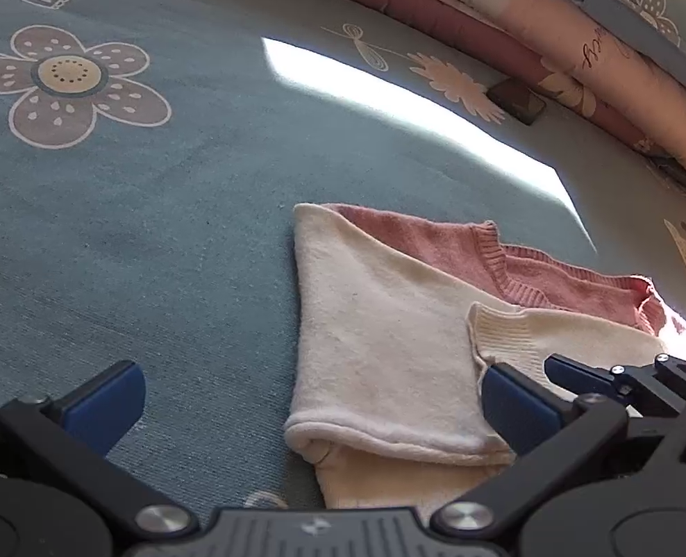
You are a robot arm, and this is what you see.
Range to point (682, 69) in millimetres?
about 703 mm

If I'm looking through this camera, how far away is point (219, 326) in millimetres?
about 248 mm

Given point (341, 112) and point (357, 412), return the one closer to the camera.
point (357, 412)

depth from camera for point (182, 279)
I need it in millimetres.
about 258 mm

